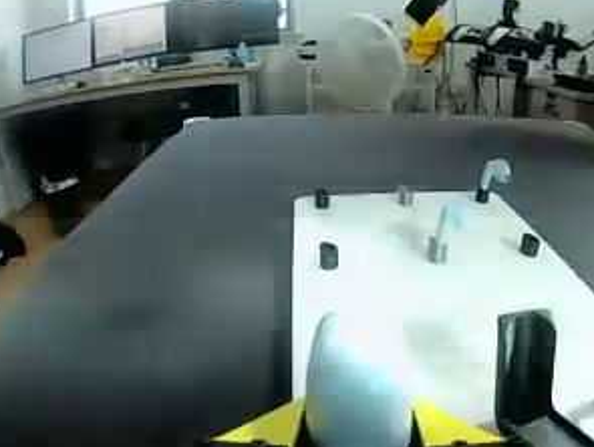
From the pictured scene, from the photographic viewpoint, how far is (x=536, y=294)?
0.19 m

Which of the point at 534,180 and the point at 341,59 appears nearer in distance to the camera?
the point at 534,180

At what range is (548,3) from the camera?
2.19 meters

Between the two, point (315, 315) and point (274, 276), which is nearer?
point (315, 315)

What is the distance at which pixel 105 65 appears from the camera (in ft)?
7.46

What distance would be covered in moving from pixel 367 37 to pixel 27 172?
7.945 ft

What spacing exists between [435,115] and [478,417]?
1.884 ft

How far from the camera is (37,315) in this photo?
21.0 cm

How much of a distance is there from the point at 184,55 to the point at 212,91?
35.0 cm

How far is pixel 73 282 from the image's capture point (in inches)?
9.48

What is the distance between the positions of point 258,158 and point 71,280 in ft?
0.82

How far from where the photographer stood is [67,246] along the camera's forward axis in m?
0.29

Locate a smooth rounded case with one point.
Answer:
(357,399)

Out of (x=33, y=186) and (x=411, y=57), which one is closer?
(x=411, y=57)

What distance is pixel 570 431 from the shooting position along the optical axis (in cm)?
9.4

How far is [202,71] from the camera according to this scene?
77.01 inches

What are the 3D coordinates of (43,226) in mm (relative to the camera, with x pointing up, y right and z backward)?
(-1, -1477, -2140)

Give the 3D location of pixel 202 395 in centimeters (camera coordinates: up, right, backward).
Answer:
(-6.8, -4.0, -15.7)
